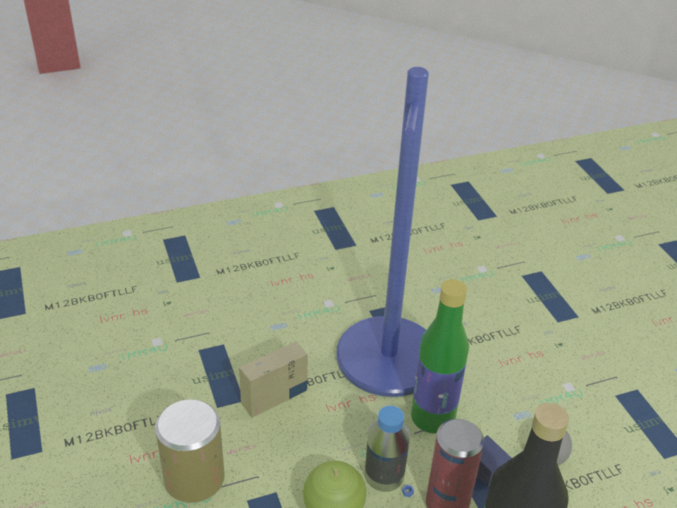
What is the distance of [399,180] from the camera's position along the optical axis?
1011mm

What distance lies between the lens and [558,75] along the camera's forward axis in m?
3.87

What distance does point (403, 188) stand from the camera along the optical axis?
101.3 centimetres

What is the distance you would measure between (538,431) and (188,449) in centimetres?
40.2

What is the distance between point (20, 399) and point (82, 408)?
0.09 meters

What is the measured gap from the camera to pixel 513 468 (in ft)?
2.66

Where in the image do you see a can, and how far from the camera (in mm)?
(454, 464), 942 mm

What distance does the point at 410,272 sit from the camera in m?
1.36

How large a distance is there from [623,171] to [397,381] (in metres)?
0.71

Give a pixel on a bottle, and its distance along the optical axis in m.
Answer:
(387, 450), 0.995 m

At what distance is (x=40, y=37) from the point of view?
11.858ft

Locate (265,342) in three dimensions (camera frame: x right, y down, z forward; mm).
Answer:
(-105, 128, 1233)

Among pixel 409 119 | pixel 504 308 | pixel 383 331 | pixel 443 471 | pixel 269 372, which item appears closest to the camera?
pixel 409 119

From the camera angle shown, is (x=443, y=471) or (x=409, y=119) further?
(x=443, y=471)

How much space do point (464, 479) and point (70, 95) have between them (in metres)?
3.06

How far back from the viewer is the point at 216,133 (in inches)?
133.70

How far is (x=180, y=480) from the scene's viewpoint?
3.256ft

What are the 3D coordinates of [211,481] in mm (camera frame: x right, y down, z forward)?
(-150, 270, 1011)

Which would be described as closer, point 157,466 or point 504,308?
point 157,466
